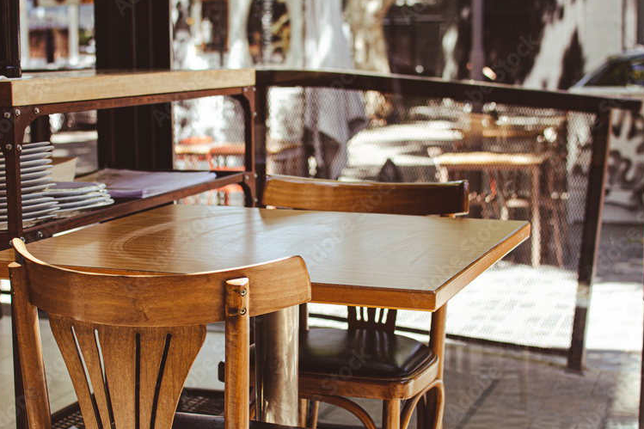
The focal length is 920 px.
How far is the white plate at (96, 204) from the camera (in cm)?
214.1
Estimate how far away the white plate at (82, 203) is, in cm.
220.5
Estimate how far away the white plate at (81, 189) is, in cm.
220.5
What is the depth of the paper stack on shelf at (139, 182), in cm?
260.7
